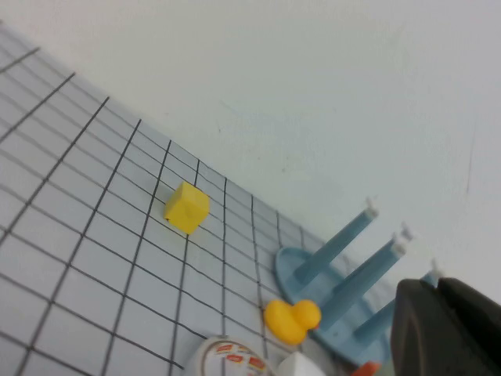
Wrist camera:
- Working leftmost-first in the camera view, which should be grasped before the other, the yellow duck or the yellow cube at <186, 207>?
(1) the yellow duck
(2) the yellow cube
- (2)
- Suppose the robot picks up the yellow cube at <186, 207>, then the yellow duck. Which way does its hand move between the picks, left or right?
(1) left
(2) right
- (2)
